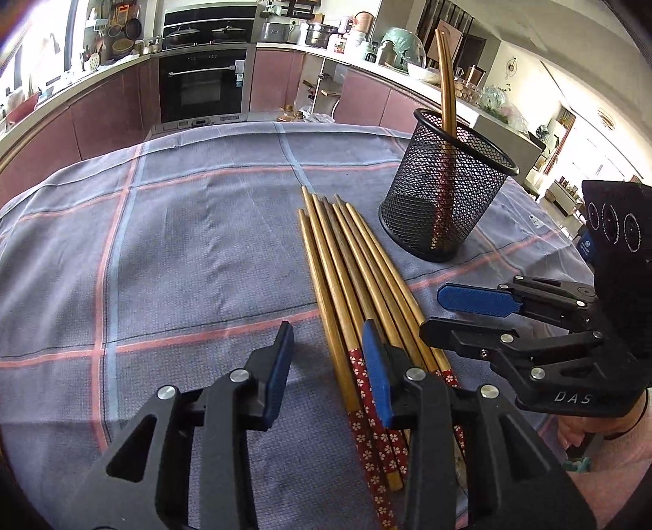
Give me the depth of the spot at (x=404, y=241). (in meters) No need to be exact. 0.18 m, roughly.
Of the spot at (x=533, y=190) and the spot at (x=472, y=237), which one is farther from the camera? It would be the spot at (x=533, y=190).
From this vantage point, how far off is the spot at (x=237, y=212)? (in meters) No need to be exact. Around 0.17 m.
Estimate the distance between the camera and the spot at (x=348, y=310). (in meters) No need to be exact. I'd estimate 0.14 m.
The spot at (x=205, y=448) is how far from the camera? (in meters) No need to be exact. 0.04 m from the camera.
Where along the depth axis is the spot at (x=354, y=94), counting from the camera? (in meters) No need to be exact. That's 0.99 m.
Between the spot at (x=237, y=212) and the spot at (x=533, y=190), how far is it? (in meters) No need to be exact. Around 2.14 m.
